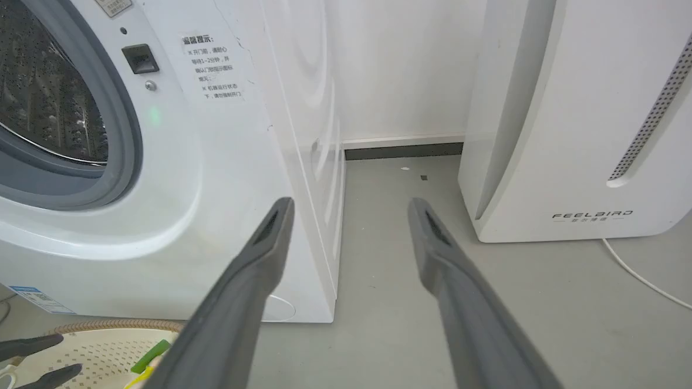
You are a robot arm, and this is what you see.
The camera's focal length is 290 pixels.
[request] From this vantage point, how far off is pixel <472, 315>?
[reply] 6.8 centimeters
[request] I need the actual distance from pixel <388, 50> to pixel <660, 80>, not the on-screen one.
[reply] 48.6 centimeters
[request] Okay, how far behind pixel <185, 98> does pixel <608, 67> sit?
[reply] 10.6 centimeters
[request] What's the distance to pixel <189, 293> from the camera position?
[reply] 45.7 centimeters
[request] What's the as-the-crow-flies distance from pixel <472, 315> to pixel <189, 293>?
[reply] 49.6 centimeters
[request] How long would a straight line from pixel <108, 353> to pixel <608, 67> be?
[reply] 82.8 centimeters
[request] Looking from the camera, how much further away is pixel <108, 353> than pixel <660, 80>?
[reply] 12.4 centimeters
